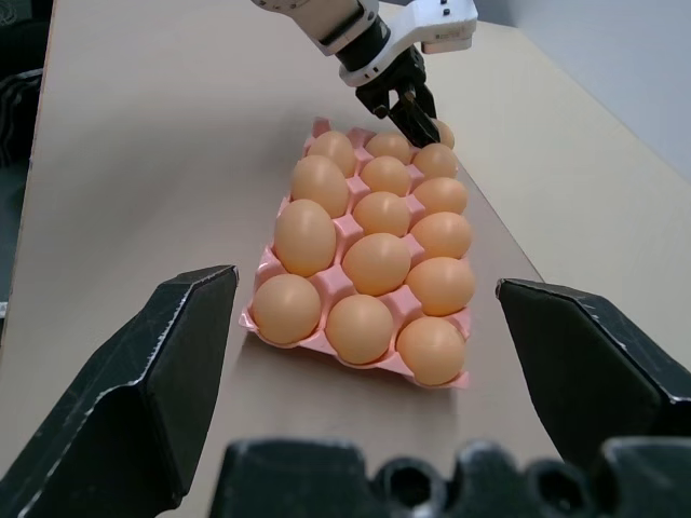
The estimated depth of the point at (292, 194) from the camera is 30.1 cm.
The estimated depth of the point at (671, 56) from the camera is 62.1 cm.
The estimated depth of the point at (86, 200) from the camera is 28.8 cm.
